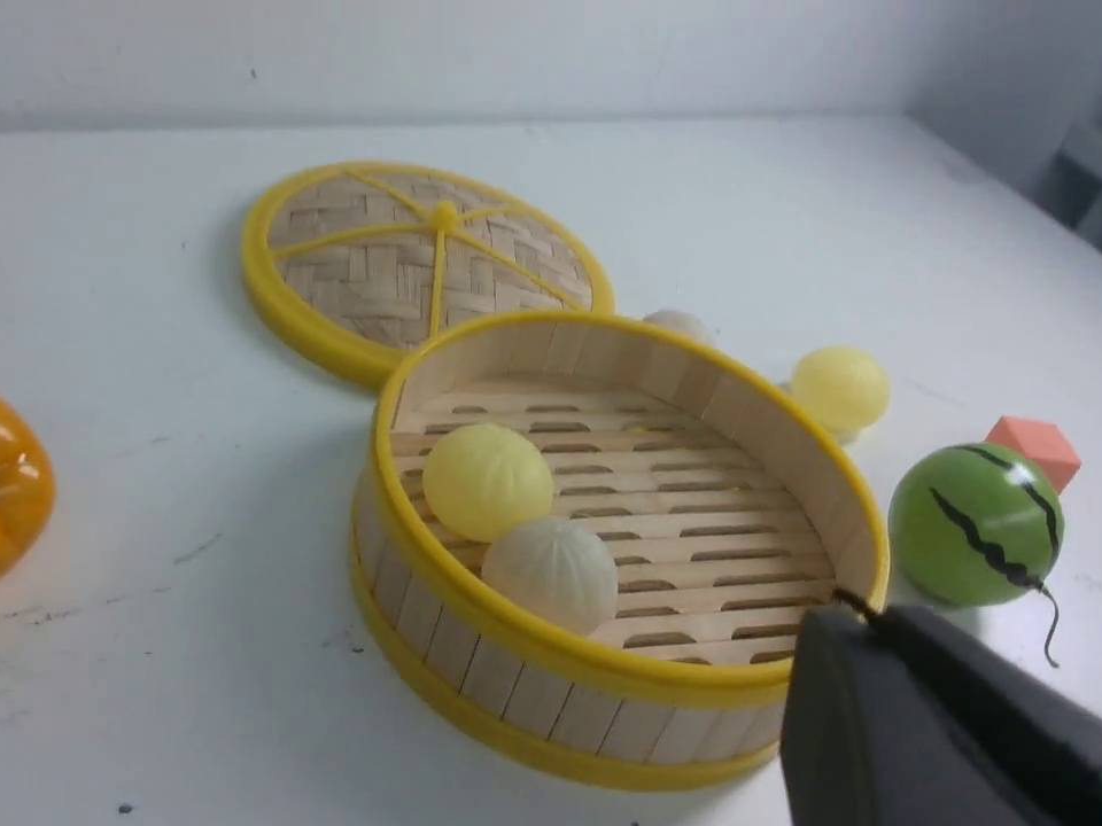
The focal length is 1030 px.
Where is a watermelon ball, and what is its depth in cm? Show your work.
Location: (974, 506)
Edge pixels: (976, 443), (976, 605)
Span in the image = 605 − 443 = 162 px
Physical span ≈ 7.6 cm
Depth = focal length × physical span ÷ span in the image = 1030 × 7.6 ÷ 162 = 48.3 cm
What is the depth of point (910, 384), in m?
0.671
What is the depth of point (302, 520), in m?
0.456
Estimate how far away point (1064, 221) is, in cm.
131.6
